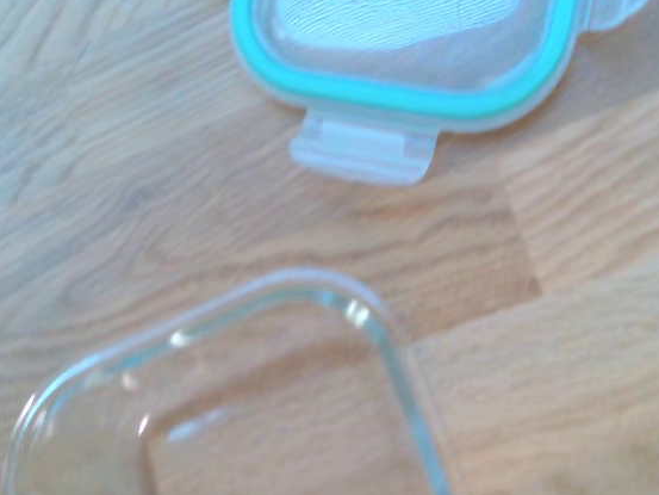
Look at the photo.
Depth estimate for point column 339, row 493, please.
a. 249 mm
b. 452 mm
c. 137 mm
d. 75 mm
a
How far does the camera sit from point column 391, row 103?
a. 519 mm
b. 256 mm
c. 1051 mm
b
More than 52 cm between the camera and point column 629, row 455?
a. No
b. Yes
a
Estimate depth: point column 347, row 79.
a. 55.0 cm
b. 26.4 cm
b
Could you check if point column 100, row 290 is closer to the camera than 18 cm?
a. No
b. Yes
a
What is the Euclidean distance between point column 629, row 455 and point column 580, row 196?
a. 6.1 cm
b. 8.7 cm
b
